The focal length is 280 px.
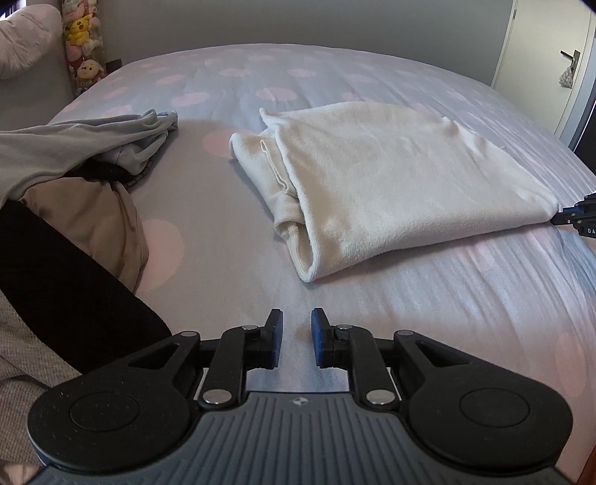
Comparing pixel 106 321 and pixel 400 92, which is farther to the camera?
pixel 400 92

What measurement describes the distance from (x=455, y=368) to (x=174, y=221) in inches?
8.72

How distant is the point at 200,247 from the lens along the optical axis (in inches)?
7.97

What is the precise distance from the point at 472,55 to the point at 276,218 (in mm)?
2467

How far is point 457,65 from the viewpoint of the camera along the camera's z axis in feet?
5.164

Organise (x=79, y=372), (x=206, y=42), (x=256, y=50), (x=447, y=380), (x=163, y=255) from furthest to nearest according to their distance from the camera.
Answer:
(x=206, y=42), (x=256, y=50), (x=163, y=255), (x=79, y=372), (x=447, y=380)

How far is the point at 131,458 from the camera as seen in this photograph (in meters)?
0.035

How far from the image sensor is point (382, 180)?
256 mm

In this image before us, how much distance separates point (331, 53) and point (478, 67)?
1.866 m

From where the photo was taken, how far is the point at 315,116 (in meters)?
0.339

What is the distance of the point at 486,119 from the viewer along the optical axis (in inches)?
20.32

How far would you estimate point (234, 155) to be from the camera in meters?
0.277

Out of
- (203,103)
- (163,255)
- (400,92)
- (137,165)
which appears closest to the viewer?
(163,255)

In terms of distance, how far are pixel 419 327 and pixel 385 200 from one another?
0.114 meters

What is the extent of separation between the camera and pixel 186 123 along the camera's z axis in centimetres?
33.1

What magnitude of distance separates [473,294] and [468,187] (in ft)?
0.473

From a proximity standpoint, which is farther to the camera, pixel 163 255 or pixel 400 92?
pixel 400 92

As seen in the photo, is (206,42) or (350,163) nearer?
(350,163)

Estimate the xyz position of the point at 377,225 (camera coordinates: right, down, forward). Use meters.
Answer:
(0.061, -0.018, 0.206)

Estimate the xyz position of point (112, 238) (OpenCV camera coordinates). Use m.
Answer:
(-0.141, -0.008, 0.178)

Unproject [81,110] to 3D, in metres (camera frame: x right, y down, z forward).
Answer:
(-0.467, -0.300, 0.408)

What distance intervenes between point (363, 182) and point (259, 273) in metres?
0.131

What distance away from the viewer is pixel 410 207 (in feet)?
0.741
